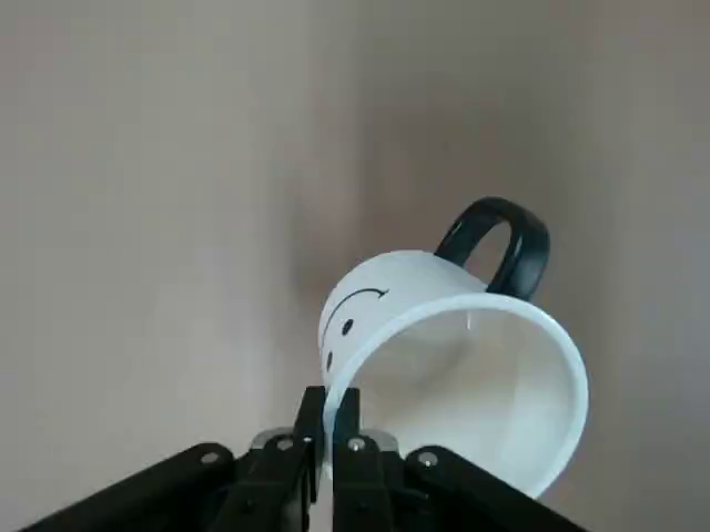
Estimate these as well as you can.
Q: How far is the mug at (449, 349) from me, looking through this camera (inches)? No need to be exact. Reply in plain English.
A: The distance between the lens and the mug at (449, 349) is 8 in.
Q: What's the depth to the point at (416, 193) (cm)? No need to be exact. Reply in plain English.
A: From the lens, the point at (416, 193) is about 27 cm away.
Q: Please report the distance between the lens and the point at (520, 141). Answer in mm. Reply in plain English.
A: The depth of the point at (520, 141) is 270 mm.
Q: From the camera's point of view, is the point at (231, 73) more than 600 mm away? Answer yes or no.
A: No.
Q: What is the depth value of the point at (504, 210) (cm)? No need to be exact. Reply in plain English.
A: The z-distance from the camera to the point at (504, 210) is 16 cm.
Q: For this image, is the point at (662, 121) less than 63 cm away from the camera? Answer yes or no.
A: Yes.
